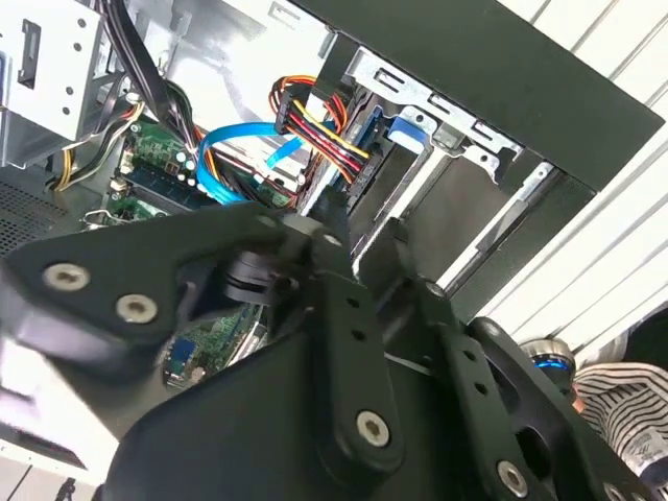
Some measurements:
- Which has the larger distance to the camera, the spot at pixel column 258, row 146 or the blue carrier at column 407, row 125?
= spot at pixel column 258, row 146
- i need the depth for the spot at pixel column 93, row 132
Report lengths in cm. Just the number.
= 28
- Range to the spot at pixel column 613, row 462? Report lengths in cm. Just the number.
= 8
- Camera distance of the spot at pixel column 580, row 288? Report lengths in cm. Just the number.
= 42
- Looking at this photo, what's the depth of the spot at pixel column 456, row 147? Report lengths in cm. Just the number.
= 20
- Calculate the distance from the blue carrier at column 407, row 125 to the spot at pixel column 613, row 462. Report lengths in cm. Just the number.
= 15
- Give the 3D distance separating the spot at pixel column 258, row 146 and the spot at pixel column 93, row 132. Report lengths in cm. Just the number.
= 13
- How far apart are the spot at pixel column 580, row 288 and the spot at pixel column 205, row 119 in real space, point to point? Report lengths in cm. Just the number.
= 40
